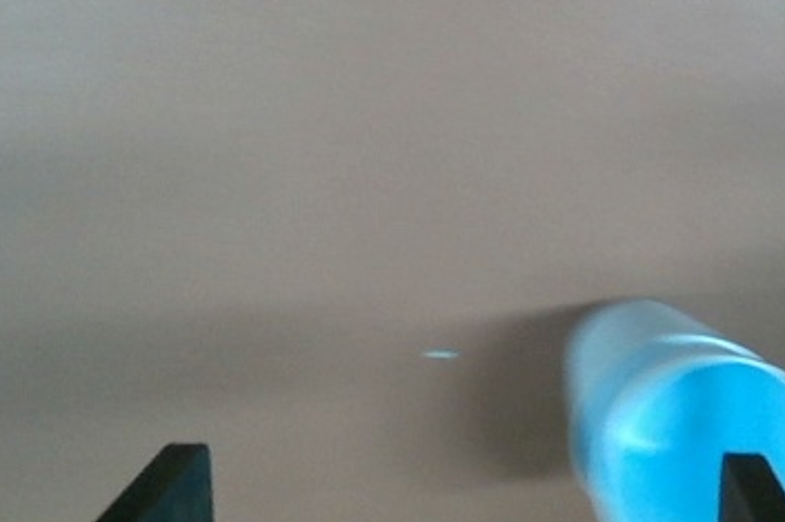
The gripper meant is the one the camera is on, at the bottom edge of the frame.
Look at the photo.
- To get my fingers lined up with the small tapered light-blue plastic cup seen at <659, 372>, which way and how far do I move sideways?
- 2.2 inches right
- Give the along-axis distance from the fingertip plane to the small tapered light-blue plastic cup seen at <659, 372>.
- 5.0 inches
